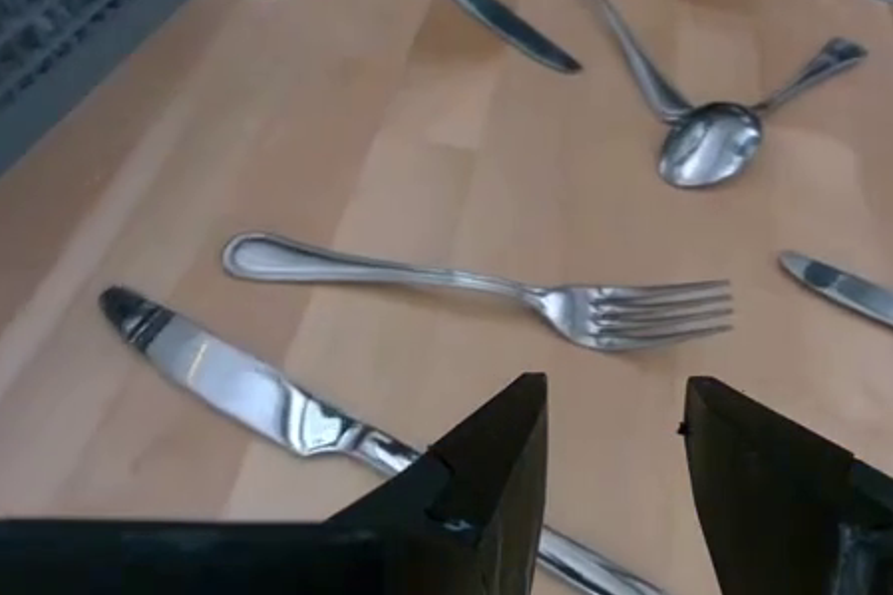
- Where along the depth axis is the fork at pixel [494, 289], counting from the camera? [centimetres] Just the number.
= 25.0
- Find the left/right offset of the fork at pixel [494, 289] relative to the tips of the gripper. [centimetres] Just the number. Count right as positive.
= -2.9
- To get my fingers lined up with the knife at pixel [297, 408], which way and how far do I move sideways? [centimetres] Just the number. Count right as positive.
= -9.2
